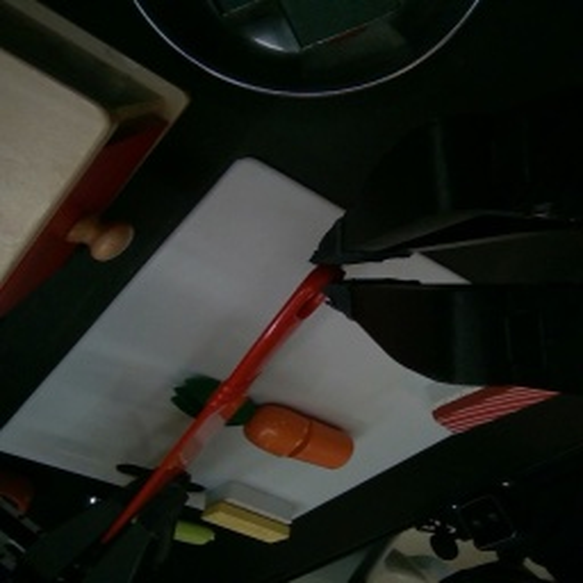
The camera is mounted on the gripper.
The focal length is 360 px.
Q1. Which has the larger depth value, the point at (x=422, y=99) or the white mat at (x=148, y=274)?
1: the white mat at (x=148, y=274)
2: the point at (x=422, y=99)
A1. 1

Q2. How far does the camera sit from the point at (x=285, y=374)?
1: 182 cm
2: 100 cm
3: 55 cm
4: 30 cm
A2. 4

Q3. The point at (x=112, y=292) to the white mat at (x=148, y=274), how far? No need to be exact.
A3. 3 cm

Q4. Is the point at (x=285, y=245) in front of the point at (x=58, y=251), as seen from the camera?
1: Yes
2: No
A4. 2

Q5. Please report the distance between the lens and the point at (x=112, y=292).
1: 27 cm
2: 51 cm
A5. 1

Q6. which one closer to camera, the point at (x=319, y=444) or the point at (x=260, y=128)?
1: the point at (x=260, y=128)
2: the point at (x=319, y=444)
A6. 1

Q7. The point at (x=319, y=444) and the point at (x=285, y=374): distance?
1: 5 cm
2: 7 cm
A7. 2

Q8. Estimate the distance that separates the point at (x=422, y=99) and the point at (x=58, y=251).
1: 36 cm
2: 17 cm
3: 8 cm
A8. 2

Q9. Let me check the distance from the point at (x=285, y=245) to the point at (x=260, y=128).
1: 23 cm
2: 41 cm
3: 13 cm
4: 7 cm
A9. 4

